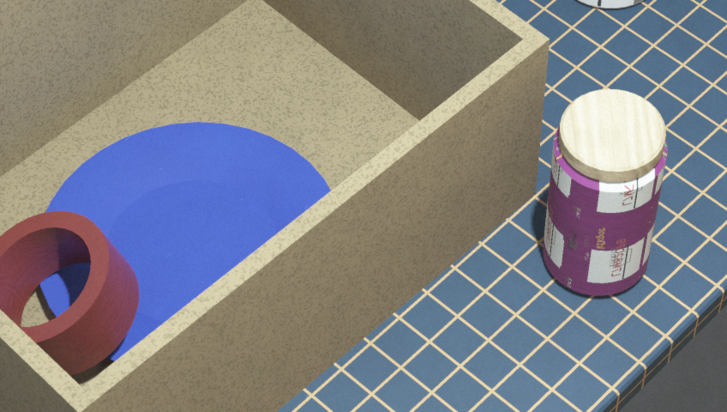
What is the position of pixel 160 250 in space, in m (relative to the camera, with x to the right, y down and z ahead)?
(-0.144, 0.031, 1.375)

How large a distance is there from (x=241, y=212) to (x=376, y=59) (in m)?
0.157

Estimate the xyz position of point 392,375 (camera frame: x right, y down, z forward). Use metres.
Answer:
(0.020, 0.115, 1.318)

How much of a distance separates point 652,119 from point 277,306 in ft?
0.900

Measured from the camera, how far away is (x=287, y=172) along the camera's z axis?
55.28 inches

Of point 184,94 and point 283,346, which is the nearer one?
point 283,346

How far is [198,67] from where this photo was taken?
58.32 inches

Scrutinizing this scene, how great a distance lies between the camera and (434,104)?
1.414 metres

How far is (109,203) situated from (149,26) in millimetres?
144

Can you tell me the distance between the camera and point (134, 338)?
1323 millimetres

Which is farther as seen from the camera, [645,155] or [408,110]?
[408,110]

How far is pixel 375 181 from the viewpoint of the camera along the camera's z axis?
120.8 cm

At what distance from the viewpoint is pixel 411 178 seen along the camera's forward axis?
1242 mm

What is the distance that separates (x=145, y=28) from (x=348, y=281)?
0.297 metres

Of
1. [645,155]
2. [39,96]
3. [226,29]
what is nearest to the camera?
[645,155]

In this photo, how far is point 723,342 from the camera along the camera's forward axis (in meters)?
2.437

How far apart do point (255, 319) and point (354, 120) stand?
28.8cm

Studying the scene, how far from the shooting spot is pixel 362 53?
4.759 ft

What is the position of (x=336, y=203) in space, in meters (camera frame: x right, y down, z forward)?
(-0.017, -0.001, 1.194)

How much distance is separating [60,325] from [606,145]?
37.3 cm

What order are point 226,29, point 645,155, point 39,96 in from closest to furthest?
1. point 645,155
2. point 39,96
3. point 226,29

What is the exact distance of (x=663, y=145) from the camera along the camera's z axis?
1.254 metres

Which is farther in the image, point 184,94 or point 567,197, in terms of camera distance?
point 184,94
